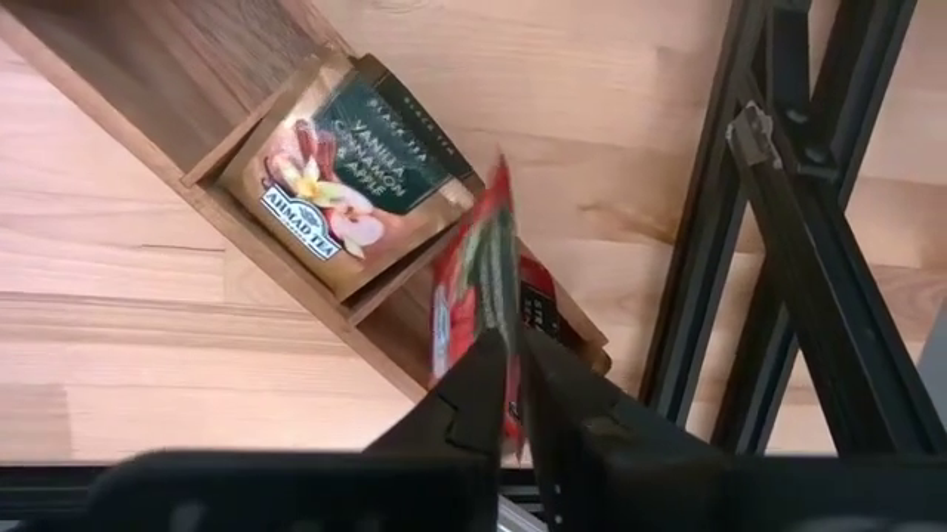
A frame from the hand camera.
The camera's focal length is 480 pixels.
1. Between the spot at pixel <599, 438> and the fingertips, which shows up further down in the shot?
The spot at pixel <599, 438>.
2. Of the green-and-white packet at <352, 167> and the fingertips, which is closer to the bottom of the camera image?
The fingertips.
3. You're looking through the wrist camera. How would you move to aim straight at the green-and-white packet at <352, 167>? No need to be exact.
2 in left / 1 in up.
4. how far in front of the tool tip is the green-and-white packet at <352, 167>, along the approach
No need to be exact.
2 in.
